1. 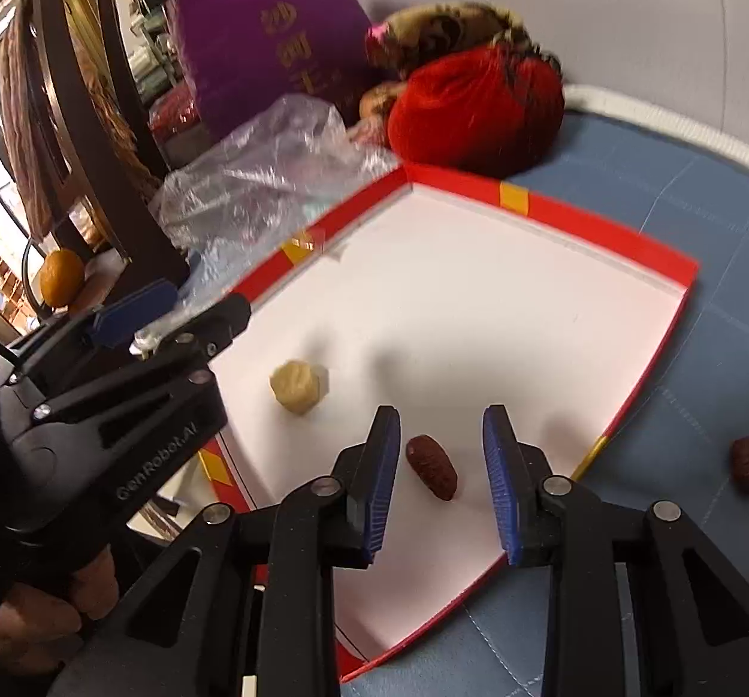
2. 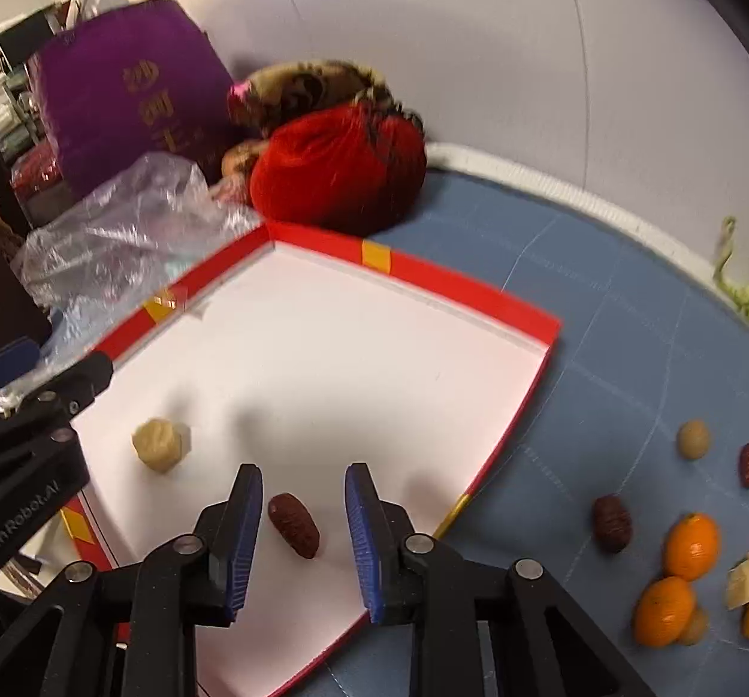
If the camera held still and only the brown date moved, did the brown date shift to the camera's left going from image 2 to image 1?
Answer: no
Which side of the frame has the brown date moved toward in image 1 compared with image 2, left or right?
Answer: right
